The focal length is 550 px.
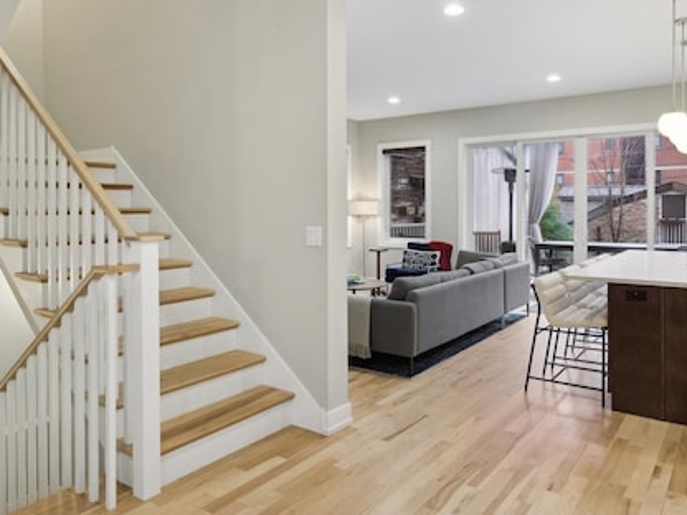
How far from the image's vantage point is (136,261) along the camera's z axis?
249cm

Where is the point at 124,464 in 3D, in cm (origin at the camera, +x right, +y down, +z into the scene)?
(-103, 98, 266)

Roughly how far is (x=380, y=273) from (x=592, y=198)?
11.1 ft

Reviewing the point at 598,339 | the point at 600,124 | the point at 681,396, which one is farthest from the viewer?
the point at 600,124

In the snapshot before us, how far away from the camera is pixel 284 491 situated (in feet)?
8.40

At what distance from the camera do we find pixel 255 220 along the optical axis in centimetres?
355

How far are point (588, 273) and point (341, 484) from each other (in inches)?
85.3

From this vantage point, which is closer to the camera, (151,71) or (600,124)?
(151,71)

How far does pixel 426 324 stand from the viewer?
14.7 ft

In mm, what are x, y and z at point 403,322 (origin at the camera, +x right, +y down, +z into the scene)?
(485, 519, 4345)

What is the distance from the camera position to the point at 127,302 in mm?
2496

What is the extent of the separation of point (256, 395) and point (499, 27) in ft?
11.5

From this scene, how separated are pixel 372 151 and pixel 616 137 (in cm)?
375

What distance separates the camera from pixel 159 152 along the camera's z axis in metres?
4.24

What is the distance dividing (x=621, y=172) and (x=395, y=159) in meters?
3.49

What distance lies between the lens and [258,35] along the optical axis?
3.44 meters

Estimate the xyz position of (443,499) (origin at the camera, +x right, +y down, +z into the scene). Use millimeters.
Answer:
(450, 1083, 2432)

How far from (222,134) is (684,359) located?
3.25 meters

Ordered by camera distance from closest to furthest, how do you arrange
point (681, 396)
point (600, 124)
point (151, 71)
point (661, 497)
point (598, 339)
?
point (661, 497) → point (681, 396) → point (151, 71) → point (598, 339) → point (600, 124)

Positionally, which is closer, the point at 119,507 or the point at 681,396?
the point at 119,507

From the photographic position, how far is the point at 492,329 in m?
6.01

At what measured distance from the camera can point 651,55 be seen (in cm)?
515
